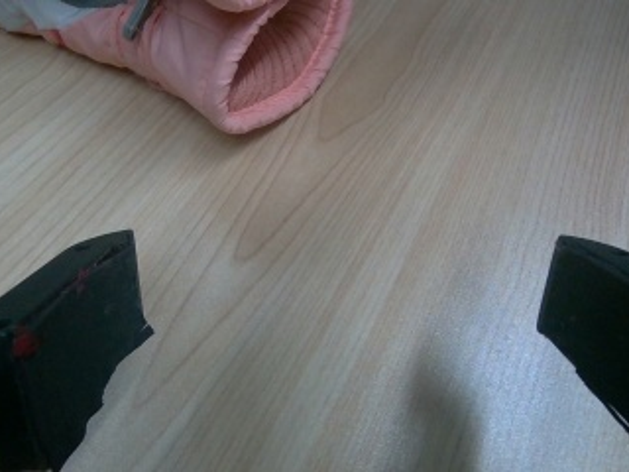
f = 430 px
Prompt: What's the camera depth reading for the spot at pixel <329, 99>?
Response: 7.0 inches

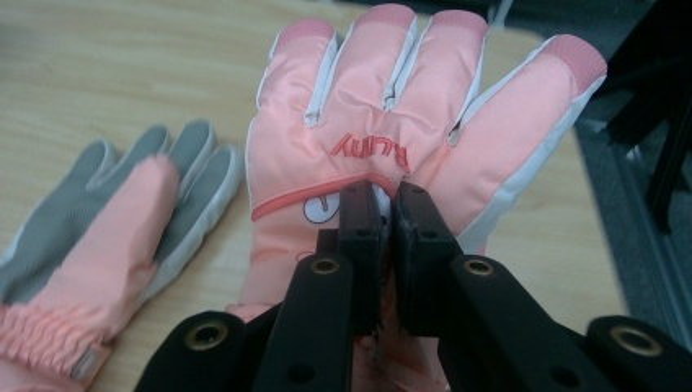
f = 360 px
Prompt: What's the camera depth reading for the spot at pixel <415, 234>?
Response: 3.1 inches

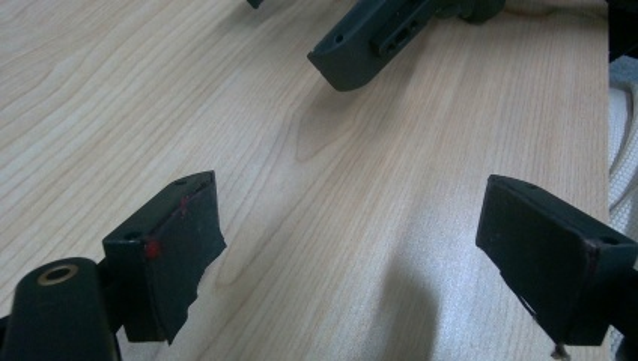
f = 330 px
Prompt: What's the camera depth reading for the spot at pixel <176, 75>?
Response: 6.4 inches

